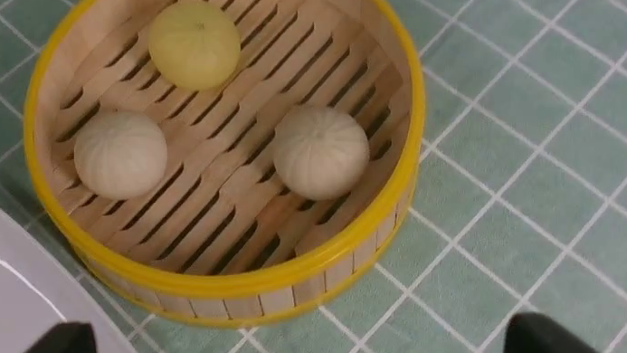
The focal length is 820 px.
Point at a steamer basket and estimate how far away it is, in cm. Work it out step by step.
Pixel: (225, 252)
Endpoints: (24, 132), (422, 132)
Size in pixels = 422 - 24 = 398 px
Actual size ≈ 21.8 cm
Depth = focal length · actual size / size in pixels = 820 · 21.8 / 398 = 44.9 cm
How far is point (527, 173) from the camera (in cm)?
49.1
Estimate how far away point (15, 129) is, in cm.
53.5
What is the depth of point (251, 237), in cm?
45.7
